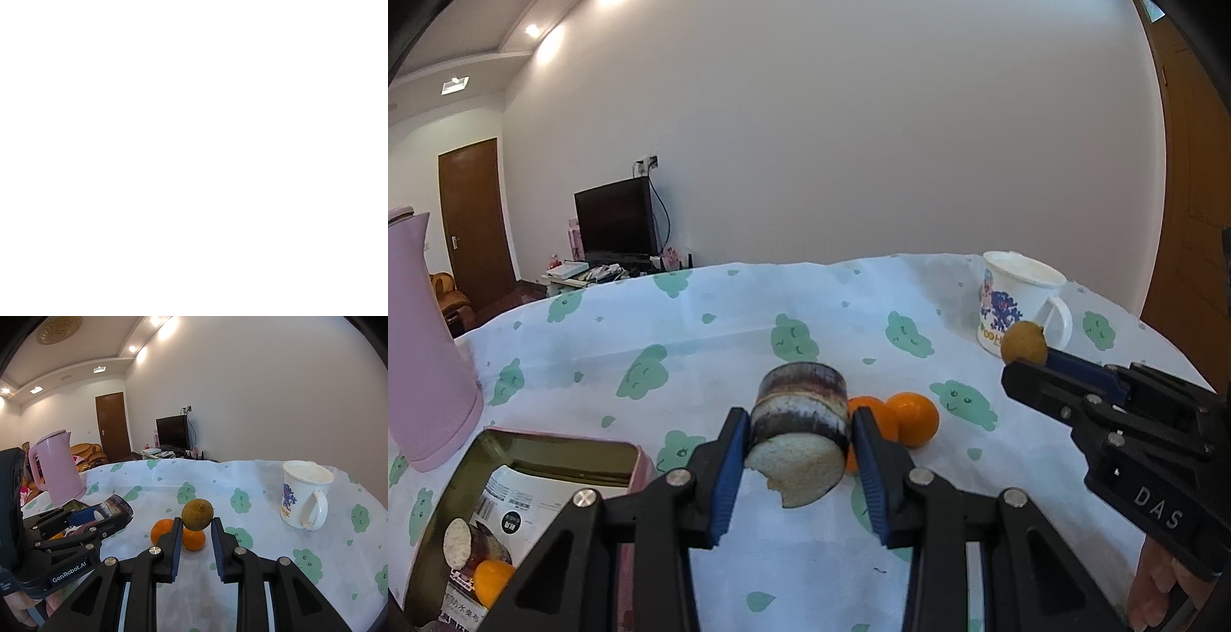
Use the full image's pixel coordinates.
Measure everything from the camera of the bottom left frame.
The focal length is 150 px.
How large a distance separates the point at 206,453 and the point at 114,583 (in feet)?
5.745

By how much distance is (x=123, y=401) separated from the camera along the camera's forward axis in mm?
3571

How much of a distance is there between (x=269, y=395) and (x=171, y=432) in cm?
137.6

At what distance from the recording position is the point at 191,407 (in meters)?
1.689

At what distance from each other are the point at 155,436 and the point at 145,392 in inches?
40.09

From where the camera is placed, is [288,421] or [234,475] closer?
[234,475]

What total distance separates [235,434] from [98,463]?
2.955 meters

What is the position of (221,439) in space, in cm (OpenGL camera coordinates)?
(27.0, 45.2, -150.7)

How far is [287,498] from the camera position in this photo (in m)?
0.213

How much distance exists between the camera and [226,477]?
33.5 centimetres

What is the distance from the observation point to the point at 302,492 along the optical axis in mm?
180

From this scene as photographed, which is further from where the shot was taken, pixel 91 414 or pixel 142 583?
pixel 91 414

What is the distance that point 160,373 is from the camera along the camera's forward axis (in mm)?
1942

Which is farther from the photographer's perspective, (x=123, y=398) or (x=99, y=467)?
(x=123, y=398)

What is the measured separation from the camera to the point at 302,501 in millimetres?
183

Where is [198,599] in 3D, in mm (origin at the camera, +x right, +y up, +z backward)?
(4, -130, -130)

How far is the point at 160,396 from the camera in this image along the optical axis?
6.987ft
